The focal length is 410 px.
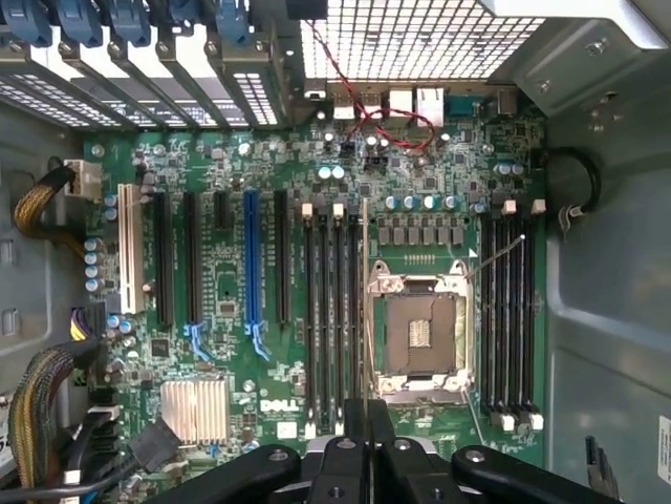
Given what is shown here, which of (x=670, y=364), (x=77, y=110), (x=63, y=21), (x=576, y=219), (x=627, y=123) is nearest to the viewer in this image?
(x=63, y=21)

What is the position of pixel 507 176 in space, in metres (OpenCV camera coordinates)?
(0.124, -0.057, 0.294)

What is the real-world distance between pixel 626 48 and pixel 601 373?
0.574ft

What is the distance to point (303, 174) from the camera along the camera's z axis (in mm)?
291

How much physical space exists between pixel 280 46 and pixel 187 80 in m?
0.049

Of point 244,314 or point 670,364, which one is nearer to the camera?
point 670,364

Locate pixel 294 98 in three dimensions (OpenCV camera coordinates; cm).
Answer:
(-2.7, -10.6, 27.4)

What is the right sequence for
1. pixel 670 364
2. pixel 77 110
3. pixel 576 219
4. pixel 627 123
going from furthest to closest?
pixel 576 219, pixel 77 110, pixel 627 123, pixel 670 364

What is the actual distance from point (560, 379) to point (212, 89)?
289 mm

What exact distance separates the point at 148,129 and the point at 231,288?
0.124 meters

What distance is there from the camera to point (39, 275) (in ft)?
0.817

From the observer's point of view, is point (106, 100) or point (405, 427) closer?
point (106, 100)

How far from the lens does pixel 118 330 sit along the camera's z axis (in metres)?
0.285

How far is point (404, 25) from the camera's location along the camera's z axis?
17.9 centimetres

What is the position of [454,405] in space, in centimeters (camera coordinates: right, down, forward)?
(8.7, 10.8, 29.8)

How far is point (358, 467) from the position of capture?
8.8 cm

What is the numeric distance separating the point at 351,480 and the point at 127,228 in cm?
24.7

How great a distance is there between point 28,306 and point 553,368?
344 millimetres

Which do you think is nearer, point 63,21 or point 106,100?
point 63,21

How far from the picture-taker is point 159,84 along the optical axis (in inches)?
8.21

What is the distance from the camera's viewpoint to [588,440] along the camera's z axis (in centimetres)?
17.2

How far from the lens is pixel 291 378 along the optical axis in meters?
0.295

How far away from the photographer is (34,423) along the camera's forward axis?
20.9 cm
